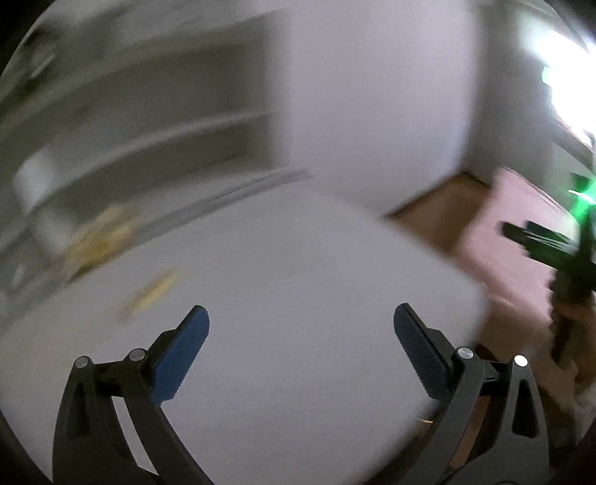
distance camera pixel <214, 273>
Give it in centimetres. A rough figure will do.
24 cm.

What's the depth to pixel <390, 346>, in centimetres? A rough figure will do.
18 cm.

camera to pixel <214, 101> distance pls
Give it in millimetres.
409 mm.

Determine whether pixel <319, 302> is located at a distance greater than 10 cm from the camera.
Yes.

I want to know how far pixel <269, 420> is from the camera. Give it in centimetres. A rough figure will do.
13 cm.

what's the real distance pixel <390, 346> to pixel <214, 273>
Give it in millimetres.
191 mm.

